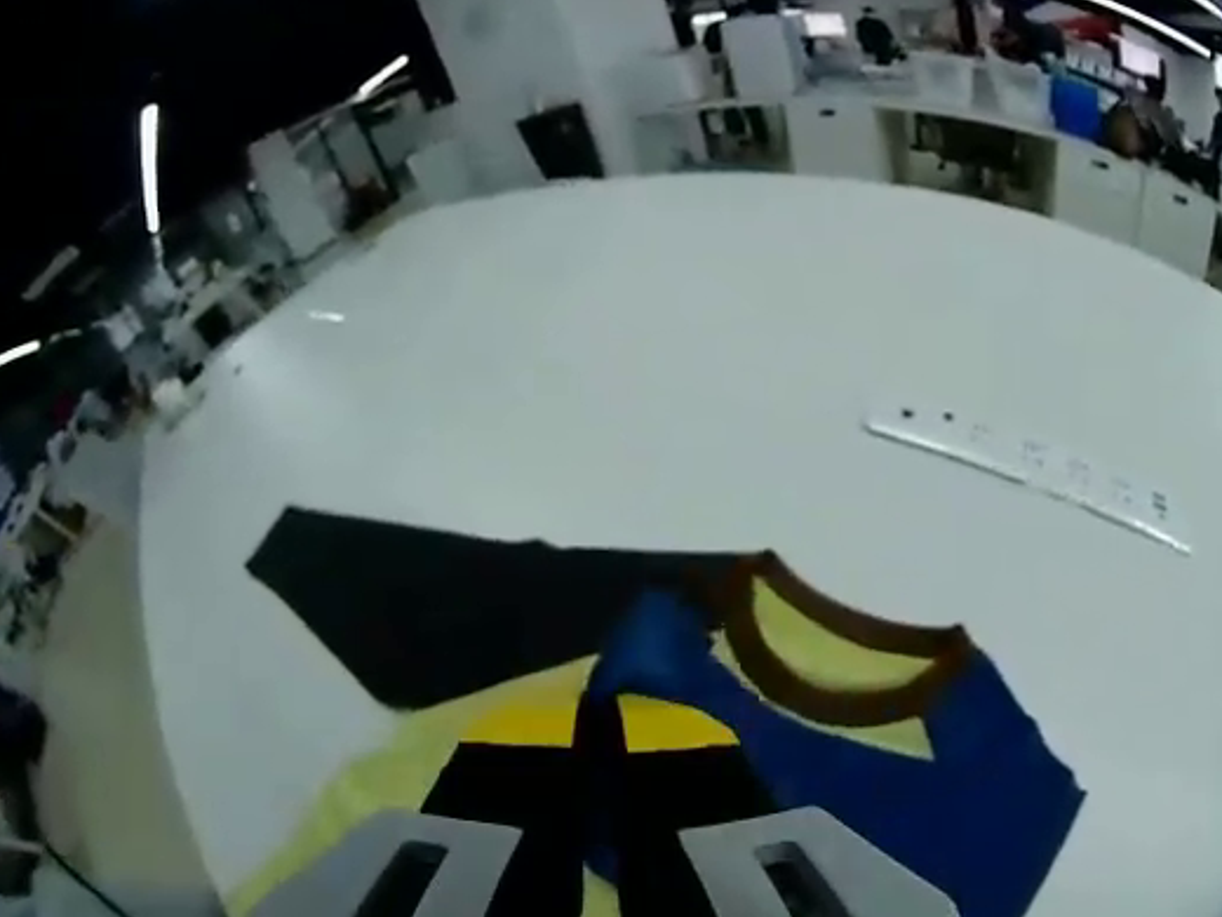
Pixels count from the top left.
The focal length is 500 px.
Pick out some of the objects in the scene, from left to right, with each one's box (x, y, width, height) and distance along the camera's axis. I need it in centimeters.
- computer monitor: [193, 306, 42, 44]; 383.2 cm
- white cabinet: [247, 132, 91, 129]; 408.2 cm
- white cabinet: [407, 139, 65, 66]; 165.3 cm
- white cabinet: [785, 96, 106, 85]; 153.4 cm

